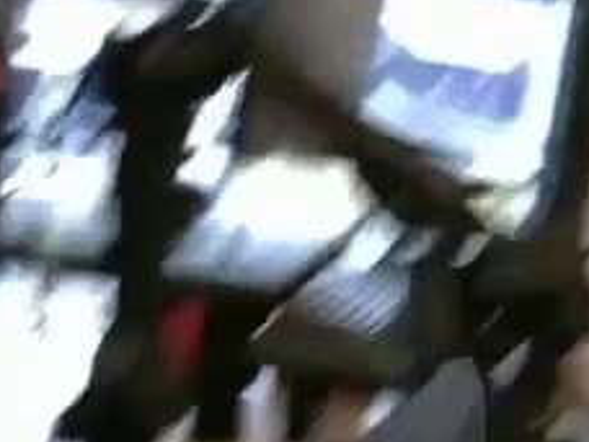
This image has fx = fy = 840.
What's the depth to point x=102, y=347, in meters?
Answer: Around 0.70 m
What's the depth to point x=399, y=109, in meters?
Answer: Around 3.55 m
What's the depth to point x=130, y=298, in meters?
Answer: Around 0.70 m
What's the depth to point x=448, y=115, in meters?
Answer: Around 3.55 m
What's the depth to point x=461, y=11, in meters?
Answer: Around 3.45 m
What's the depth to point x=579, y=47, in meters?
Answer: Around 0.67 m
